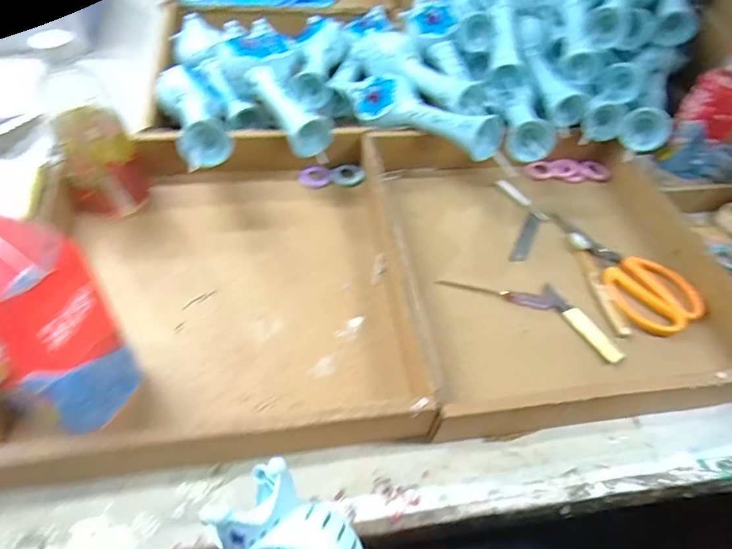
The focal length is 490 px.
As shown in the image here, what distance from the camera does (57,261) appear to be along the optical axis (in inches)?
12.10

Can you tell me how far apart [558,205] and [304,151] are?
326mm

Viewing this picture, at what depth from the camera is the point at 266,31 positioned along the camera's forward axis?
2.372 feet

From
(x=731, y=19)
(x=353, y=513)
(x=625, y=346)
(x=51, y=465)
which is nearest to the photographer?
(x=51, y=465)

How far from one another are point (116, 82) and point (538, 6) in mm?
647

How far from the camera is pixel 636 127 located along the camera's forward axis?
1.928ft

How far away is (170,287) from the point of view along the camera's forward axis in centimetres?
49.5

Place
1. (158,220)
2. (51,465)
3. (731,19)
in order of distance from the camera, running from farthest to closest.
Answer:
(731,19), (158,220), (51,465)

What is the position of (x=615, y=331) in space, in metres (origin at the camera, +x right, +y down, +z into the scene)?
(0.254, 0.058, 0.492)

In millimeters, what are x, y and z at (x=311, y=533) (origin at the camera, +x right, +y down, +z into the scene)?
(-31, 146, 276)

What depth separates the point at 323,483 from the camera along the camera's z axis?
1.284ft

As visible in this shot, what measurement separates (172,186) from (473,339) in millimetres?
399

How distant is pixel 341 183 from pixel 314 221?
0.246 feet

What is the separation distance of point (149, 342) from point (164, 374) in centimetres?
3.7

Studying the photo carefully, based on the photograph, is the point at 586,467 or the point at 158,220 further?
the point at 158,220

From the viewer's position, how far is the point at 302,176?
2.005ft

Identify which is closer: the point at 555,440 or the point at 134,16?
the point at 555,440

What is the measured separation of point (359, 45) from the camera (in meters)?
0.718

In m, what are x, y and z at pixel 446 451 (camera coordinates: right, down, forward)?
(0.069, 0.151, 0.414)

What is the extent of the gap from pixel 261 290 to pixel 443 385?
213 millimetres

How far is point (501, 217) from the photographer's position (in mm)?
596

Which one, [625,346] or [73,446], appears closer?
[73,446]

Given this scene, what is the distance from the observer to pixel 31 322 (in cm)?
29.8
